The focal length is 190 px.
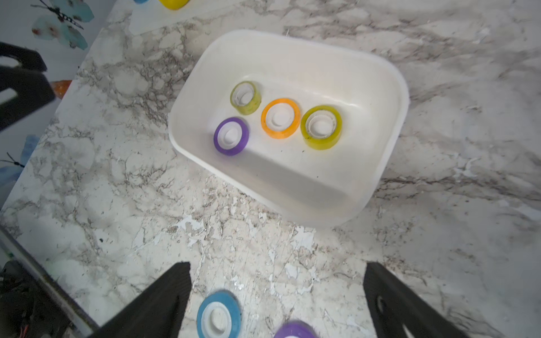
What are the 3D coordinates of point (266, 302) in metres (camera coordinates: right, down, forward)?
(-0.007, 0.142, 0.213)

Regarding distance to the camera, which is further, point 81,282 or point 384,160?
point 81,282

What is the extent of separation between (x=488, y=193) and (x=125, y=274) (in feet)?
1.467

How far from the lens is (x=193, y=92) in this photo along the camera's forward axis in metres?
0.253

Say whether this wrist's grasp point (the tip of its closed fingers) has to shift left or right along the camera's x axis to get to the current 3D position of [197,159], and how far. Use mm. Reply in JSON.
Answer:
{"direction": "left", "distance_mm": 82}

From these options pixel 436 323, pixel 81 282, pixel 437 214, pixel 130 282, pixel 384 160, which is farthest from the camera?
pixel 81 282

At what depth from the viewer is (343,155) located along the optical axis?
225mm

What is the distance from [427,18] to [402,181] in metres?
0.199

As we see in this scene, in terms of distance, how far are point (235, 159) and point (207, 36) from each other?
0.242 metres

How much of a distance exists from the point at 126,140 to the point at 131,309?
370 millimetres

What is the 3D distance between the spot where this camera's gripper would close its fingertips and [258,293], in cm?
15.0

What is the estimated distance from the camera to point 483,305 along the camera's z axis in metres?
0.162

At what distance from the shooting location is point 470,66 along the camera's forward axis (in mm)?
208

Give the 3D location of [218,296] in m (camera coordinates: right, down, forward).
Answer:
(-0.064, 0.142, 0.224)

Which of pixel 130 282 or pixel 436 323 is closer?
pixel 436 323

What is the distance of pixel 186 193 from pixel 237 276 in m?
0.132

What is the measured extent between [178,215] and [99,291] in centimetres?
16.5

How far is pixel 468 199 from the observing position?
0.181 meters

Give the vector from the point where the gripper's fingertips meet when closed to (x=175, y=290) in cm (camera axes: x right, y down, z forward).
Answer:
(-4.3, 0.0, -1.2)

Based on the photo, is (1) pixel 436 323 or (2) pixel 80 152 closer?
(1) pixel 436 323

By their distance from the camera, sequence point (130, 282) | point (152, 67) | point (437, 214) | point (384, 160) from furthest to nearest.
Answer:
point (152, 67) → point (130, 282) → point (437, 214) → point (384, 160)

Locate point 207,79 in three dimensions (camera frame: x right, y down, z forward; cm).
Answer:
(-8.9, -11.5, 26.3)

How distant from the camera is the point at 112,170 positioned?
34.1cm

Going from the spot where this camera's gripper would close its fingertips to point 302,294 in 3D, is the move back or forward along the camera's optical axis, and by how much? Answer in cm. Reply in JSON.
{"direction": "forward", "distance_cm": 11.0}

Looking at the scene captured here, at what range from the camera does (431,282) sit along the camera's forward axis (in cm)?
17.6

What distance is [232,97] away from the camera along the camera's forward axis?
0.908ft

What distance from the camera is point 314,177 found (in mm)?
229
